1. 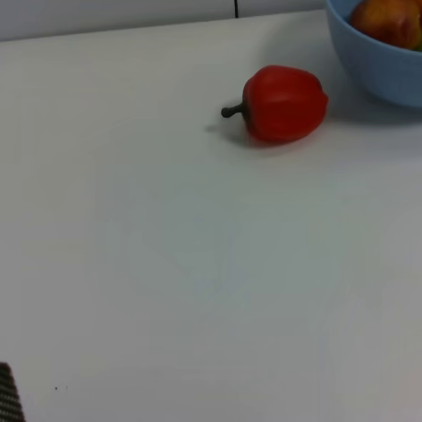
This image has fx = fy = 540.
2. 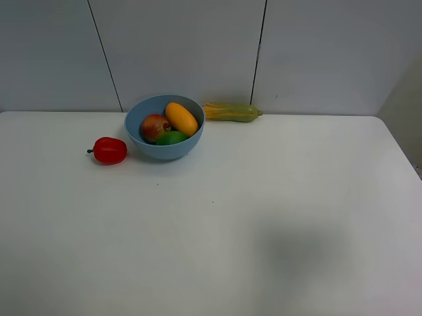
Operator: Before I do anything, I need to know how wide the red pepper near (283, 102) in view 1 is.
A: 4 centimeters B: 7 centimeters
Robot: B
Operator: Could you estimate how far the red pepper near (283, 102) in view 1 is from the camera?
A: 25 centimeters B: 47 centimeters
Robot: B
